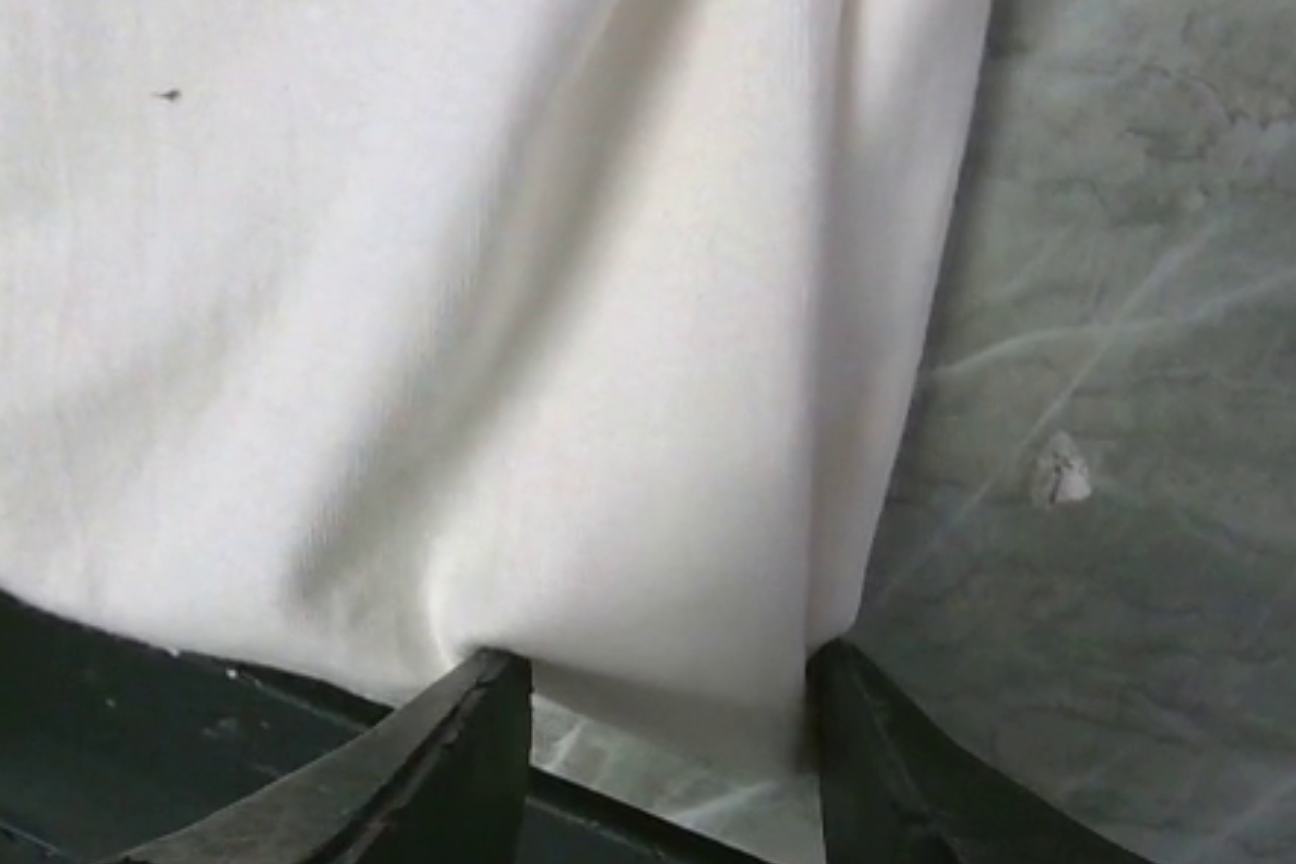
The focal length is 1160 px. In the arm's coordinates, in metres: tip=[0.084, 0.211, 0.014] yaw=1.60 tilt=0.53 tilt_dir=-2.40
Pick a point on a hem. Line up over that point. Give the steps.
Hem: pixel (659, 627)
Spot straight below the gripper: (670, 675)
Offset right in the image ≈ 0.000 m
Offset up in the image ≈ 0.010 m
Image right, in the arm's axes = (cos(yaw), sin(yaw)) = (cos(1.60), sin(1.60)) = (-0.029, 1.000)
Image up, in the arm's axes = (-sin(yaw), cos(yaw)) = (-1.000, -0.029)
Move = offset right × image right + offset up × image up = 0.000 × (-0.029, 1.000) + 0.010 × (-1.000, -0.029) = (-0.010, 0.000) m
Target = tip + move = (0.084, 0.211) + (-0.010, 0.000) = (0.074, 0.211) m
Distance to move = √((-0.010)² + 0.000²) = 0.010 m
Lined up before moving (within 0.02 m)? 0.010 < 0.02, so yes
